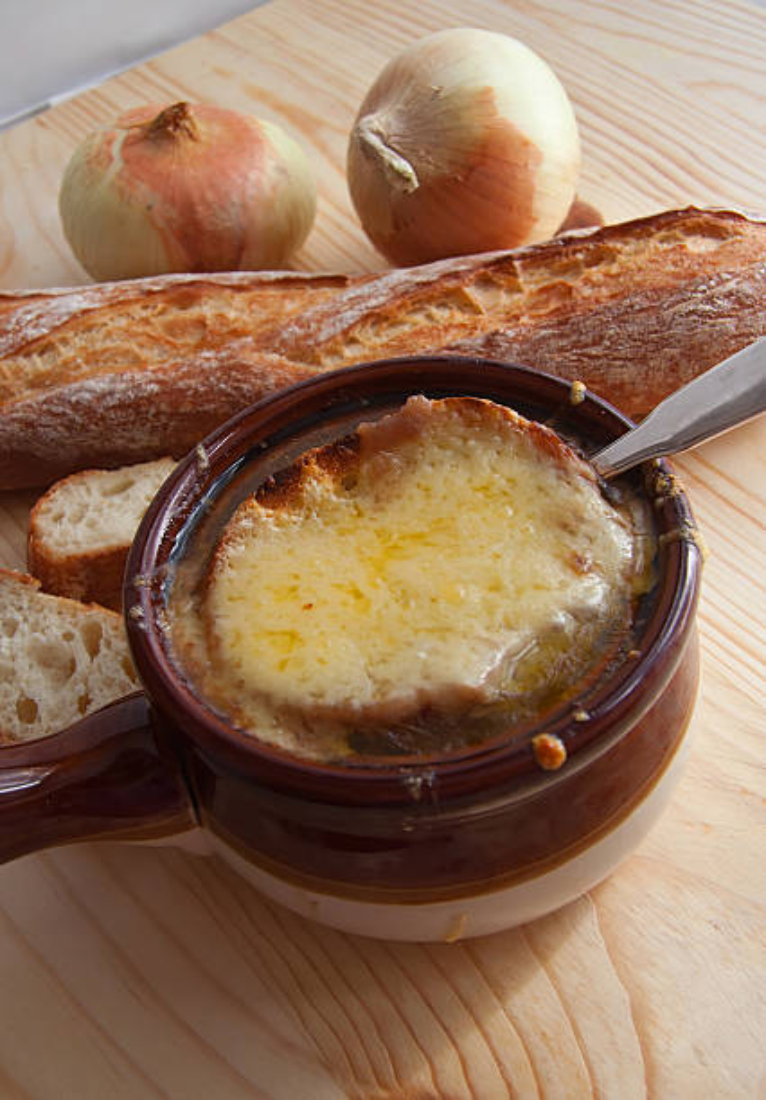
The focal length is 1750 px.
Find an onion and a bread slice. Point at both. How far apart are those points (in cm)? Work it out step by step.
Onion: pixel (186, 193), depth ≈ 52.6 cm
Bread slice: pixel (416, 574), depth ≈ 36.1 cm
Gap across the image ≈ 13.0 cm
Depth gap = 52.6 − 36.1 = 16.5 cm
Total distance = √(gap across the image² + depth gap²) = √(13.0² + 16.5²) = 21.0 cm
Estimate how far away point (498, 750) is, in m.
0.338
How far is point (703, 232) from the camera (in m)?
0.501
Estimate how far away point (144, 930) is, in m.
0.410
